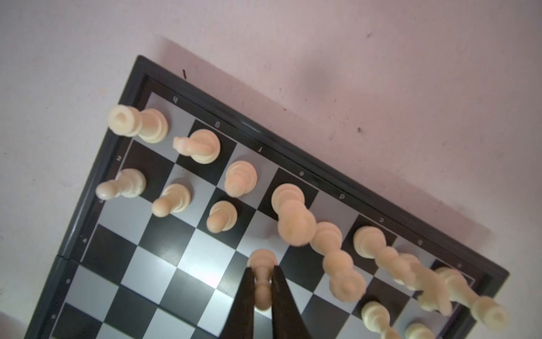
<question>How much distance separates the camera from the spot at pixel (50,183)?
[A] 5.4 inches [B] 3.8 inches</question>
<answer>[A] 5.4 inches</answer>
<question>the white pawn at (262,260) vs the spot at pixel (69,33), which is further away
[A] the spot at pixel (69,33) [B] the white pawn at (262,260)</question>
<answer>[A] the spot at pixel (69,33)</answer>
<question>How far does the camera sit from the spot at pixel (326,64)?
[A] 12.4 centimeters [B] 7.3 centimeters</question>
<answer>[A] 12.4 centimeters</answer>
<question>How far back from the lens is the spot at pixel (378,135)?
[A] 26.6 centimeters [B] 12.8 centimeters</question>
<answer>[B] 12.8 centimeters</answer>
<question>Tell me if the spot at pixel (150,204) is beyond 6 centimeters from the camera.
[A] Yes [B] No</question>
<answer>[A] Yes</answer>
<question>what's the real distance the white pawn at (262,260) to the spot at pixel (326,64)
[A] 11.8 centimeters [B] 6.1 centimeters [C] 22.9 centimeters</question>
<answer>[A] 11.8 centimeters</answer>
